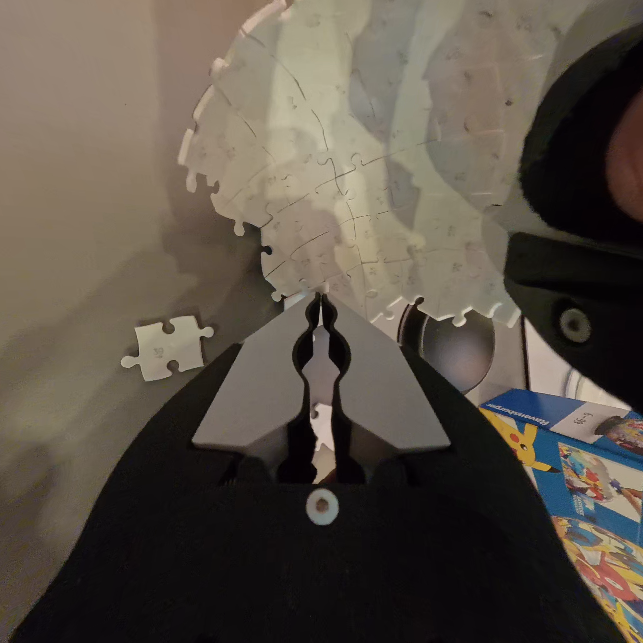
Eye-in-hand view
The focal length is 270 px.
Relative to the camera, the spot at pixel (389,216) sits at a depth of 5.6 inches.
In this image, the blue puzzle box at (574,487) is behind the shell at (348,156) by roughly 1.5 inches.
In this image, the depth of the spot at pixel (23,201) is roughly 4.6 inches.
As far as I can tell, the spot at pixel (158,181) is 5.3 inches from the camera.
The spot at pixel (456,214) is at a depth of 4.9 inches.
The depth of the spot at pixel (189,451) is 2.5 inches.
The actual distance between the shell at (348,156) and the blue puzzle box at (574,487) is close to 9.2 inches.
